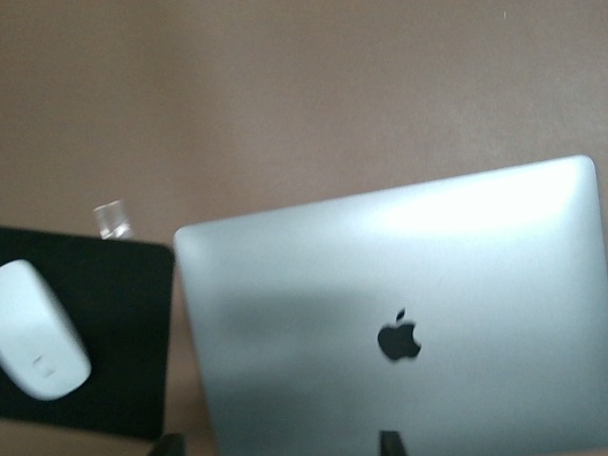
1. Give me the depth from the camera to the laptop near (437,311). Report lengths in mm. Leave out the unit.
324
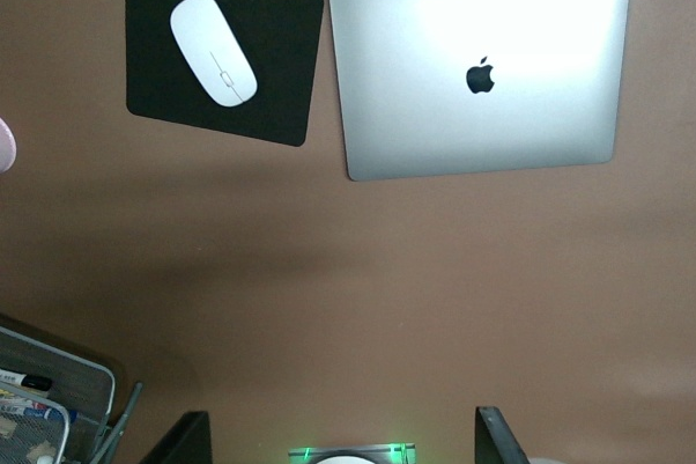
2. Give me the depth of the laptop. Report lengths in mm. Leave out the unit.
479
